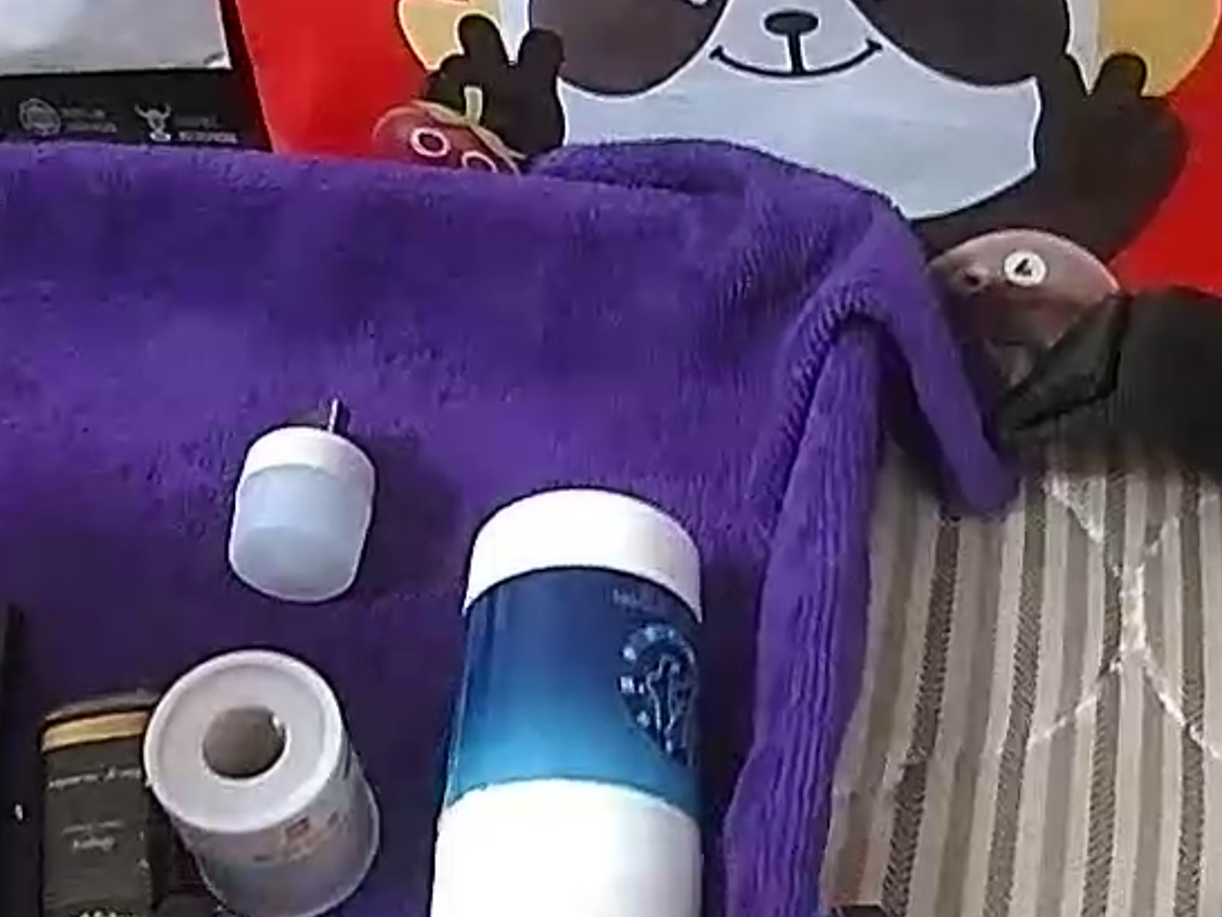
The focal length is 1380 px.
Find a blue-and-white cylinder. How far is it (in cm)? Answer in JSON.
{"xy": [577, 779], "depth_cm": 17.4}
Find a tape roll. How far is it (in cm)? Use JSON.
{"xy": [263, 779], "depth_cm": 18.4}
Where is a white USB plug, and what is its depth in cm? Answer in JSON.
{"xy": [308, 510], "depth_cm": 22.5}
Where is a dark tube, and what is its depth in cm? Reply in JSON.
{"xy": [95, 857], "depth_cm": 20.0}
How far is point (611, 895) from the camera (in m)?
0.17
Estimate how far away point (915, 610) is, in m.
0.23
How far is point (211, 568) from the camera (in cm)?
24.4
